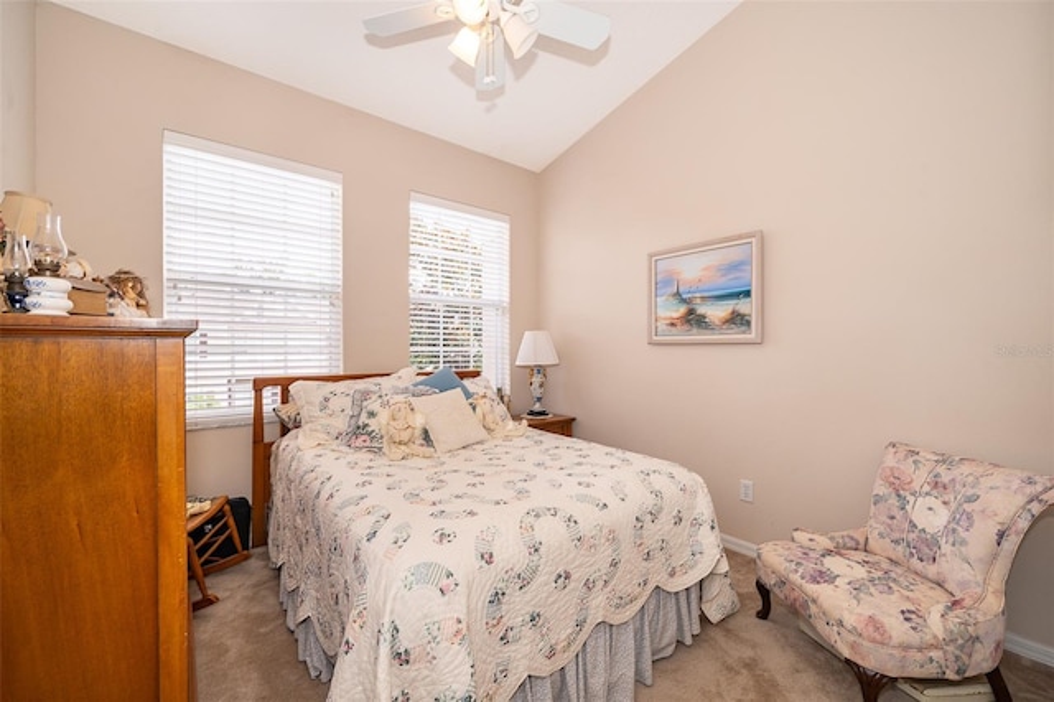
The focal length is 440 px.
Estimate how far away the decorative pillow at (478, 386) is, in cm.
302.3
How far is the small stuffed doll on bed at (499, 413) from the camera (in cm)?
261.5
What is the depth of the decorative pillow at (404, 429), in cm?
215.2
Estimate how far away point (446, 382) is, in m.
2.663
